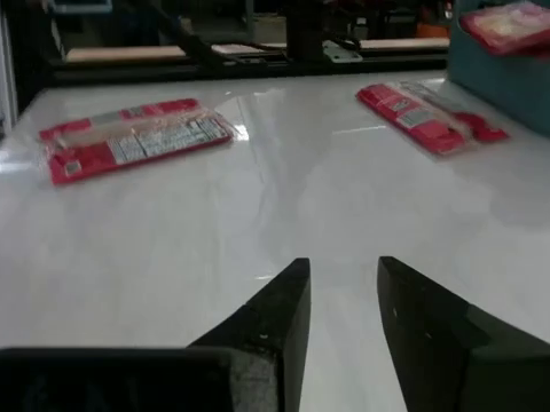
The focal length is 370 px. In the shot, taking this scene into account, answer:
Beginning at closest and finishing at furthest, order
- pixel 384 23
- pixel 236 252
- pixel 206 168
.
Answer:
pixel 236 252, pixel 206 168, pixel 384 23

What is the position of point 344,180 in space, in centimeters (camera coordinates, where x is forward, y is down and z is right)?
(33.0, -2.3, 6.3)

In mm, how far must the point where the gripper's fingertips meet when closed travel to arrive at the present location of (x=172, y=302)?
150

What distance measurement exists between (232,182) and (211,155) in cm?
5.2

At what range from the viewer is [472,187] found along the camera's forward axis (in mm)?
321

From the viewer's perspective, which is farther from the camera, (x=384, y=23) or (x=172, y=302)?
(x=384, y=23)

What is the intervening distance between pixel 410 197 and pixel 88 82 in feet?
1.411

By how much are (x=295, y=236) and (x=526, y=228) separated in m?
0.184

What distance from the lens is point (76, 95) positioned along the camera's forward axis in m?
0.476

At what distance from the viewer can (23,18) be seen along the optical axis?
44.4 cm

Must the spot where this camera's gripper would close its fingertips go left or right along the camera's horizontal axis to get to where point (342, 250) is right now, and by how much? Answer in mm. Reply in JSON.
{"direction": "right", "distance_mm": 28}

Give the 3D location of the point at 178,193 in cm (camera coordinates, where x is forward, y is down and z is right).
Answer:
(31.5, -1.0, -7.9)

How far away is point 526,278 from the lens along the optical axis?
23.7cm

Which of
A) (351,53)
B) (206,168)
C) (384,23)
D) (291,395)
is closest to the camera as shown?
(291,395)

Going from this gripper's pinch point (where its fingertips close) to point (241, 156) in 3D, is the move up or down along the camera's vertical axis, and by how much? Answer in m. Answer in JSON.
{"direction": "up", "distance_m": 0.067}

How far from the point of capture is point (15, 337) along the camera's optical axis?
211 mm

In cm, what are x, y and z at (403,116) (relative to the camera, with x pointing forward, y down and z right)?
(41.1, -10.2, 14.7)

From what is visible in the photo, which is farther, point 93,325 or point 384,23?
point 384,23

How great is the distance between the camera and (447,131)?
38.0 cm

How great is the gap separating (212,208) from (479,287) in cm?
20.2

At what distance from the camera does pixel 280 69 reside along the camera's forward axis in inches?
20.81

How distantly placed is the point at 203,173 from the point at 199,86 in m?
0.216

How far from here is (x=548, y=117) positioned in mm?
381

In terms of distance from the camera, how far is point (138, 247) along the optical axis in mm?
265

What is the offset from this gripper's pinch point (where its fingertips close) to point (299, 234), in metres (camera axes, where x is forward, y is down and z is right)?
(0.168, 0.002, -0.001)

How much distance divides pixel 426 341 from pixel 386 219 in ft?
0.744
